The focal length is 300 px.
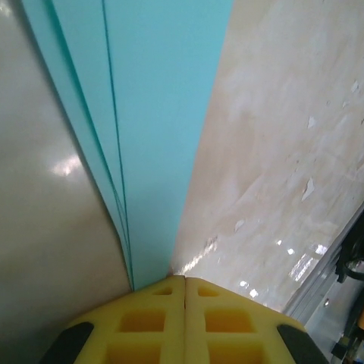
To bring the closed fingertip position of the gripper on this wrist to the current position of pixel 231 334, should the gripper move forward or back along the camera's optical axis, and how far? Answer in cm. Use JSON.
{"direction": "back", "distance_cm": 3.4}

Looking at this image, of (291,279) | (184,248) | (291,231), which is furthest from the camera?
(291,279)

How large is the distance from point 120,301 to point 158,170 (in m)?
0.034

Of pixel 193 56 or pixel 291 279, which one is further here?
pixel 291 279

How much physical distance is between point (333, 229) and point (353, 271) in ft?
0.389

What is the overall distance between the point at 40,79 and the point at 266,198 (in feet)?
0.317

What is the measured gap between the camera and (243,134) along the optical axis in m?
0.091

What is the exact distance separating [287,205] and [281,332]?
0.290ft

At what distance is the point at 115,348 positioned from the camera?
59 millimetres

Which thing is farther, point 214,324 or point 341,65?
point 341,65

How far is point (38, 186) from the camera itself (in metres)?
0.051

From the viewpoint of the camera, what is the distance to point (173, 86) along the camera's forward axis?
63mm

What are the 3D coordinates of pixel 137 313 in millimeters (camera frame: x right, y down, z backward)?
(-11, 32, -71)

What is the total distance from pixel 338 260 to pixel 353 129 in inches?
7.16

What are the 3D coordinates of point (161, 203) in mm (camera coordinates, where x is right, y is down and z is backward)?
(-5, 5, -74)

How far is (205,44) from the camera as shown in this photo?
0.215ft

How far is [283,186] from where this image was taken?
129mm

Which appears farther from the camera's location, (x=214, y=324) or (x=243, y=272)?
(x=243, y=272)

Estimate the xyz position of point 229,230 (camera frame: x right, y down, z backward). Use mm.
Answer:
(17, 18, -107)

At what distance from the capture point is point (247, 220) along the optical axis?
11.5 cm

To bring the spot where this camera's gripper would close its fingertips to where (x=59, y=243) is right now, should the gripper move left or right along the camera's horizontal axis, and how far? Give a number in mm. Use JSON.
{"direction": "left", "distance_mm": 25}

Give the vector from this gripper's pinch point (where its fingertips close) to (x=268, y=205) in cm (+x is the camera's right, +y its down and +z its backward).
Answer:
(3.5, -2.5, -3.1)

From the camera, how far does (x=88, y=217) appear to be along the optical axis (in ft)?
0.199

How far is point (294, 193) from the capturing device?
142mm

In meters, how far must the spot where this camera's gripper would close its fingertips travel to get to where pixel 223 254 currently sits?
0.024

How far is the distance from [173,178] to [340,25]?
3.74 inches

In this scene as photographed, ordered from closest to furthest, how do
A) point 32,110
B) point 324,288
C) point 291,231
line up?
point 32,110 < point 291,231 < point 324,288
